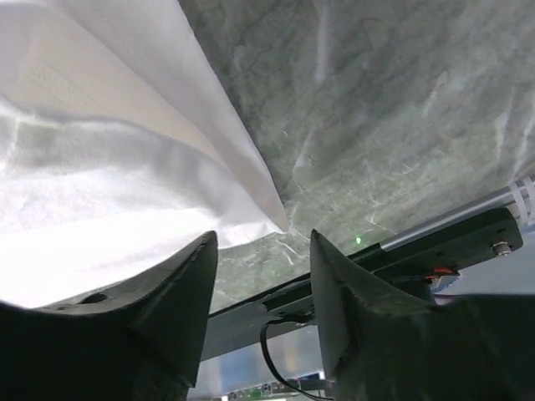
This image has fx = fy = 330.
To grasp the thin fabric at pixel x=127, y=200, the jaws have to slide left.
